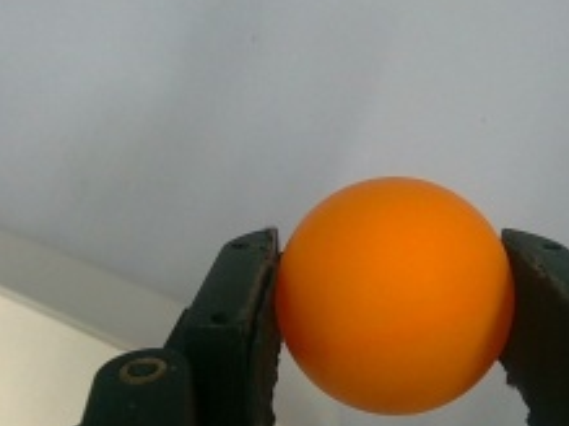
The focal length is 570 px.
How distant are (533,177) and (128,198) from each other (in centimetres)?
21.0

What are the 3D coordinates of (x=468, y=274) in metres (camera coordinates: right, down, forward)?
(0.025, 0.008, 0.073)

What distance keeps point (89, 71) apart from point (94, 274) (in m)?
0.116

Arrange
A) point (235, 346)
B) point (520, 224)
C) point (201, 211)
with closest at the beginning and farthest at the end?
point (235, 346) < point (520, 224) < point (201, 211)

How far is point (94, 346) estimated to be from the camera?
29.4 centimetres

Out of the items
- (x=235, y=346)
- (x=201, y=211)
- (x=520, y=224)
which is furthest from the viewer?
(x=201, y=211)

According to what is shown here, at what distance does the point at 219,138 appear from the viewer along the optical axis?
30.4 cm

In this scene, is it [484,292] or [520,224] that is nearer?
[484,292]

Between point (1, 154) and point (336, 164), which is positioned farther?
point (1, 154)

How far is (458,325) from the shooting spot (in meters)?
0.070

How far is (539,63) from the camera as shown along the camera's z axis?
0.281 meters

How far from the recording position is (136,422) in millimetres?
60

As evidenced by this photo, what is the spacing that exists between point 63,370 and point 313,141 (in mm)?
173

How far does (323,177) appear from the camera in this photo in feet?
0.959

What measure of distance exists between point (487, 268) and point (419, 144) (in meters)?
0.220

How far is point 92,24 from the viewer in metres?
0.324

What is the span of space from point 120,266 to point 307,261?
9.55 inches

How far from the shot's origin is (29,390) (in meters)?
0.295

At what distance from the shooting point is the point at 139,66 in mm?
317

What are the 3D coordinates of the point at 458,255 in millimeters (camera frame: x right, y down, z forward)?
(23, 6, 73)

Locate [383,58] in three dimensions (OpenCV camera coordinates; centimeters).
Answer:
(5.2, -8.1, 29.5)

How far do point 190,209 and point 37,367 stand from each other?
112mm

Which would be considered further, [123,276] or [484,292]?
[123,276]
